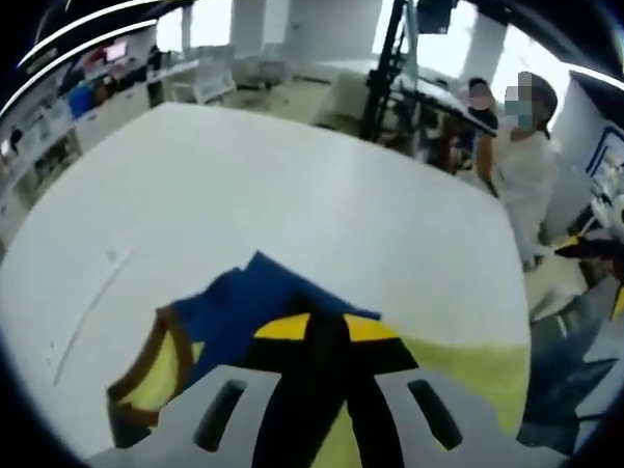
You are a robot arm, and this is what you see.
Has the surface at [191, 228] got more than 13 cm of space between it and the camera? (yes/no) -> yes
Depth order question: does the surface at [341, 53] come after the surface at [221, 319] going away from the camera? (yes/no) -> yes
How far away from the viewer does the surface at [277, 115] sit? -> 236 cm
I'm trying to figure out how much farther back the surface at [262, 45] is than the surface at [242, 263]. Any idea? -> 229 cm
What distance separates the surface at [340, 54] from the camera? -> 318 cm
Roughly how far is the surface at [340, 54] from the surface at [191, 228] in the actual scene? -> 456 cm
